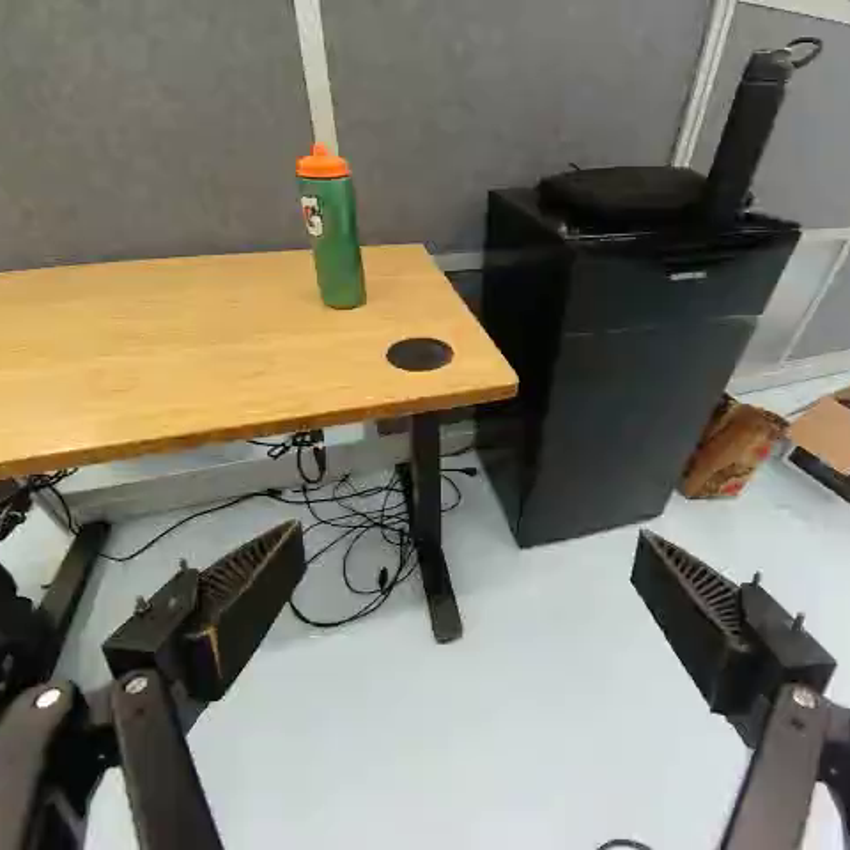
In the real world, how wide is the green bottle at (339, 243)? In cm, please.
Approximately 7.6 cm.
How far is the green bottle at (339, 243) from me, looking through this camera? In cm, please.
Approximately 64.3 cm.
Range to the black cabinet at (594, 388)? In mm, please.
Approximately 867 mm.
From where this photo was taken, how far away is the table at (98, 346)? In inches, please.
Approximately 23.3 in.
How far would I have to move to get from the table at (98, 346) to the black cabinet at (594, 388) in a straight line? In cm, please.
Approximately 83.1 cm.
